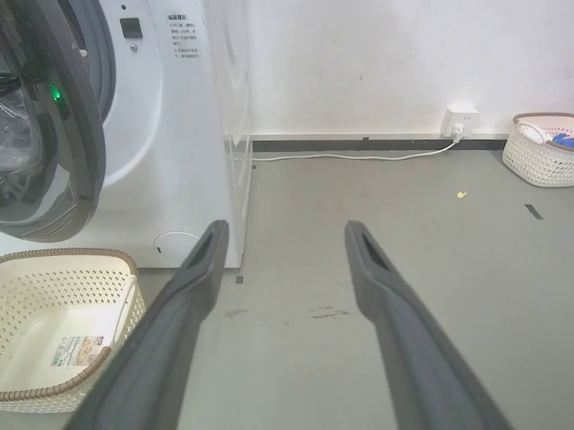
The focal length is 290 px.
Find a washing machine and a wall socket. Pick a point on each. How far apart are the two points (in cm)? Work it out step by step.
Washing machine: pixel (143, 145), depth ≈ 45.2 cm
Wall socket: pixel (461, 114), depth ≈ 94.5 cm
Difference across the image ≈ 84.1 cm
Depth difference = 94.5 − 45.2 = 49.3 cm
Total distance = √(difference across the image² + depth difference²) = √(84.1² + 49.3²) = 97.5 cm
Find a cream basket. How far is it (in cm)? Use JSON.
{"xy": [552, 165], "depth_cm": 82.8}
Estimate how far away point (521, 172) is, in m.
0.919
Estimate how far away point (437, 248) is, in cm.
71.8
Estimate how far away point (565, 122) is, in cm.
92.6
